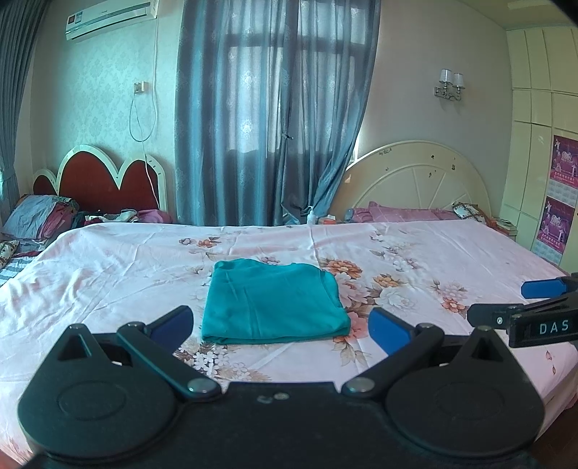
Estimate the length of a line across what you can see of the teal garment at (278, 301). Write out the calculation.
Physical span: about 25.2 cm
Opposite edges: (206, 301), (339, 301)
Span in pixels = 339 - 206 = 133 px
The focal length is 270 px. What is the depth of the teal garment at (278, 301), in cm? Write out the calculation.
Distance = focal length * physical span / span in pixels = 270 * 25.2 / 133 = 51.2 cm
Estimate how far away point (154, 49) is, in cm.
147.1
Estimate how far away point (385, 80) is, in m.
1.720
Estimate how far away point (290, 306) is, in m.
0.496
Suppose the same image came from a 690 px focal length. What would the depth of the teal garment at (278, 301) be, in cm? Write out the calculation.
Distance = focal length * physical span / span in pixels = 690 * 25.2 / 133 = 130.7 cm
